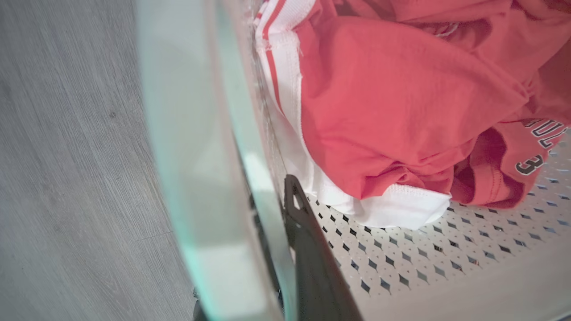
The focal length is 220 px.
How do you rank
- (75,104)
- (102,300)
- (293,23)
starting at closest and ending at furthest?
(293,23)
(75,104)
(102,300)

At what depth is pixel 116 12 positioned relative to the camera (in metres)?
0.325

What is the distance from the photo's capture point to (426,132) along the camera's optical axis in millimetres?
132

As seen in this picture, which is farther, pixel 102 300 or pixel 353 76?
pixel 102 300

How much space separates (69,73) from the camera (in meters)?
0.336

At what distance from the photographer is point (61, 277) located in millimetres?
418

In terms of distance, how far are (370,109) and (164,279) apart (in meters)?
0.523

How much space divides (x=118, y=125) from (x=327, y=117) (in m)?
0.391

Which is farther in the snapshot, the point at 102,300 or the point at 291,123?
the point at 102,300

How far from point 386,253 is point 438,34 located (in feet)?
0.491

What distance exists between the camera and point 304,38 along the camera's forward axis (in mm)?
110

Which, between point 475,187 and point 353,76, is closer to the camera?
point 353,76

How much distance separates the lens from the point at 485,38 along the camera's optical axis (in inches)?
4.47

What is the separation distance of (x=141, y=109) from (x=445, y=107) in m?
0.409

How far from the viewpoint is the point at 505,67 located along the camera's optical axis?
0.400ft

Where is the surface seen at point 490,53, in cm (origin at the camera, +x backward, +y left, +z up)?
(-11.8, -11.7, 5.7)

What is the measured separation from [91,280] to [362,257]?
0.557 metres

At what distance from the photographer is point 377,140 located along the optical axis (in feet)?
0.433

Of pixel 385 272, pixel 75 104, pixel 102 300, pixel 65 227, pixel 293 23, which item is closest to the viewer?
pixel 293 23

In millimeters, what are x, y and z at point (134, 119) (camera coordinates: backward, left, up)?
(-362, 250, 59)

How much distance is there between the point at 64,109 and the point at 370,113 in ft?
1.547

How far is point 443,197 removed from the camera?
16.5 cm

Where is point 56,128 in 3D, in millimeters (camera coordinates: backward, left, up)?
(-352, 384, 44)
